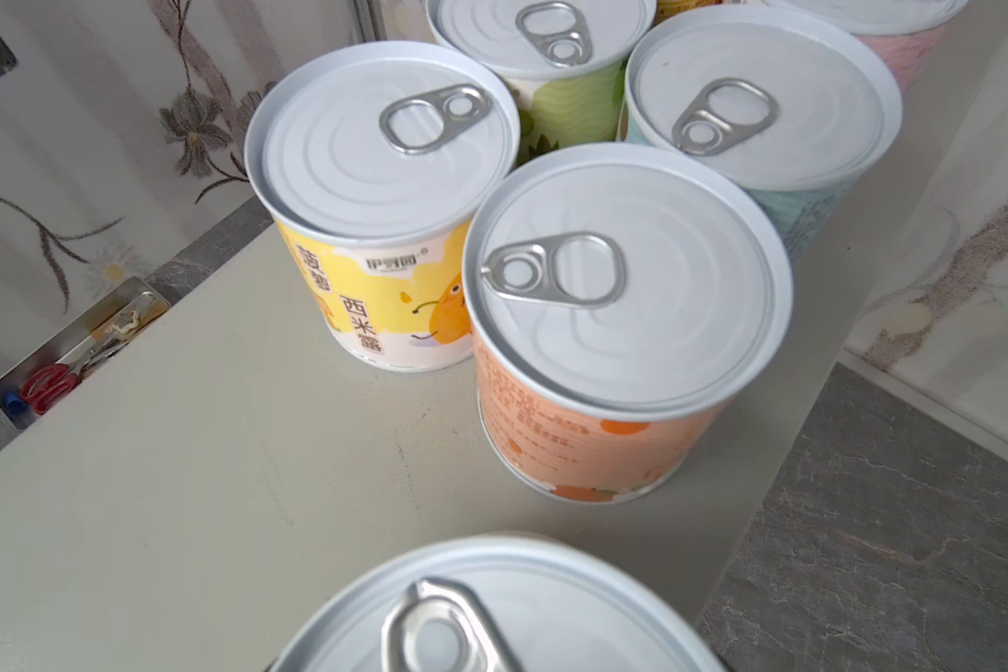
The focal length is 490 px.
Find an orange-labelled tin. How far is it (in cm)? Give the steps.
Position in the image: (629, 296)
Endpoints: (484, 206), (719, 411)
Span in pixels = sqrt((719 - 484)^2 + (411 - 206)^2) = 312 px
Actual span: about 7.3 cm
Depth = focal length * actual span / span in pixels = 490 * 7.3 / 312 = 11.5 cm
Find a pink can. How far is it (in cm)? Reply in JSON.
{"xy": [898, 22], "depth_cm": 15.3}
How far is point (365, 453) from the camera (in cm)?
16.3
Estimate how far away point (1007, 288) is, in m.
0.459
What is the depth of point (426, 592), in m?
0.077
